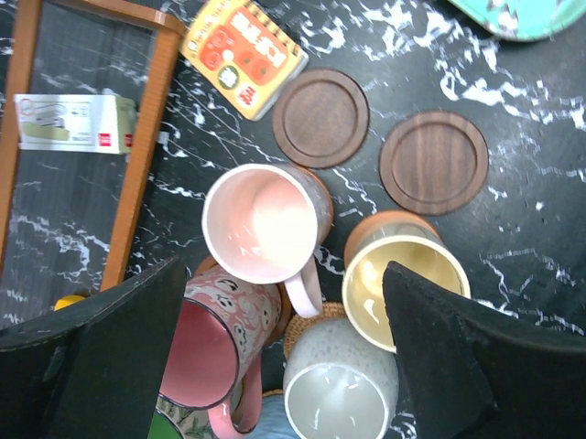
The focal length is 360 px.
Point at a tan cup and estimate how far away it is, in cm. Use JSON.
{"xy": [391, 235], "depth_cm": 23.6}
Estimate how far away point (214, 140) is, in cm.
36.1
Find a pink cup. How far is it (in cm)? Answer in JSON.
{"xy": [267, 215], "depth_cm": 35.0}
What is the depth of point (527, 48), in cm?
28.4
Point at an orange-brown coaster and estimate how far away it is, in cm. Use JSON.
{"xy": [332, 310], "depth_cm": 34.9}
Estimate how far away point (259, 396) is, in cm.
31.1
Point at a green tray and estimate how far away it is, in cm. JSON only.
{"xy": [517, 20], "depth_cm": 27.9}
